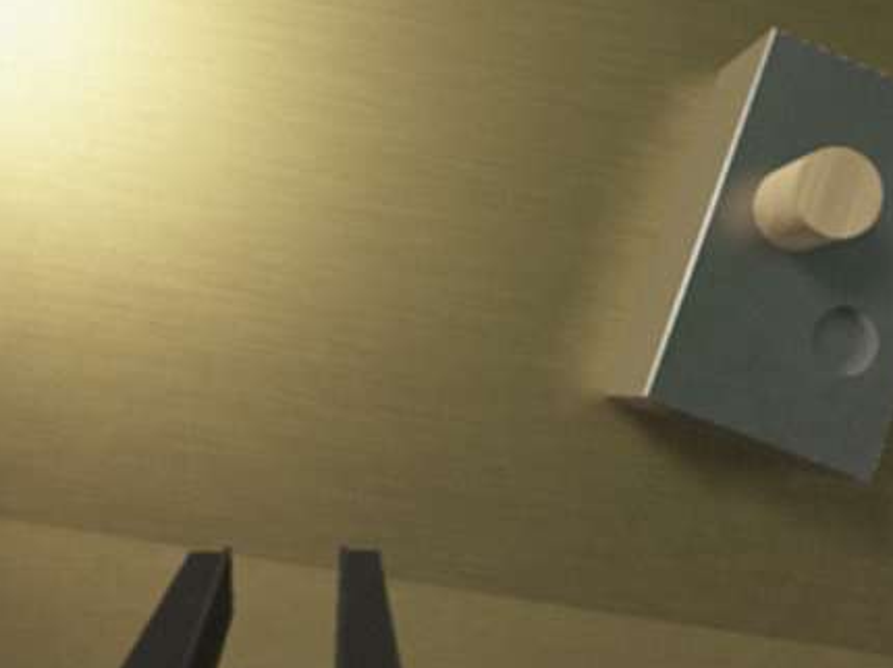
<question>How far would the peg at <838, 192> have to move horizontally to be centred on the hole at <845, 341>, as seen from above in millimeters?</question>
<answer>38</answer>
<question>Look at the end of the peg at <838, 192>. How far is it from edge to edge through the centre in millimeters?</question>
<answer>23</answer>
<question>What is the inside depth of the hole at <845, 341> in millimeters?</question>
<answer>4</answer>
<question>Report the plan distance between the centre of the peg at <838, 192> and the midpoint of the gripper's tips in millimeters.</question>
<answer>152</answer>
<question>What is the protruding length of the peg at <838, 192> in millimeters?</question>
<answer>18</answer>
